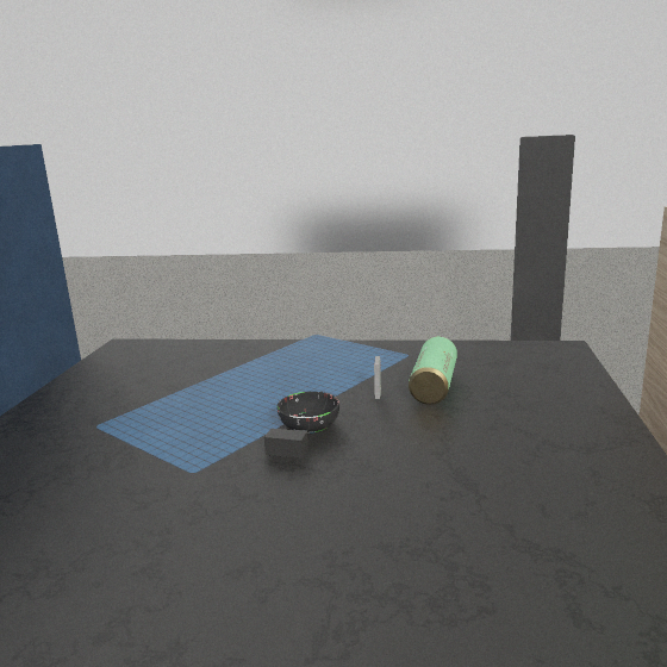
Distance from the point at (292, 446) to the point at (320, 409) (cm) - 12 centimeters
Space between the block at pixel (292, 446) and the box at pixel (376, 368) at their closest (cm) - 16 centimeters
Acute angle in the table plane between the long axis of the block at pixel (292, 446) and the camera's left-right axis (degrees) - 16°
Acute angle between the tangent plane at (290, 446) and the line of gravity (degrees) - 1°
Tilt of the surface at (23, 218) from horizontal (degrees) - 90°
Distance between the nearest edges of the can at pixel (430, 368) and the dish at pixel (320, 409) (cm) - 10 centimeters
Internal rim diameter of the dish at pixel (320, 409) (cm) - 7 centimeters
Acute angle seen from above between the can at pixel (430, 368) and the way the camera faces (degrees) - 16°
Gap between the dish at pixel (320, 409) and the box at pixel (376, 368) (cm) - 7 centimeters
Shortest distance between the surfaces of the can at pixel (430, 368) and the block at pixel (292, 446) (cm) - 17 centimeters
